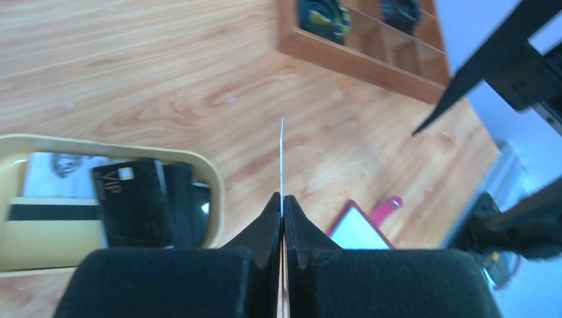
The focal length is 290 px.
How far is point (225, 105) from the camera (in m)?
0.35
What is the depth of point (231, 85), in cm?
36.3
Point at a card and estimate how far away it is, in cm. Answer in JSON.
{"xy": [59, 175], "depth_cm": 24.0}
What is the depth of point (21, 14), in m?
0.27
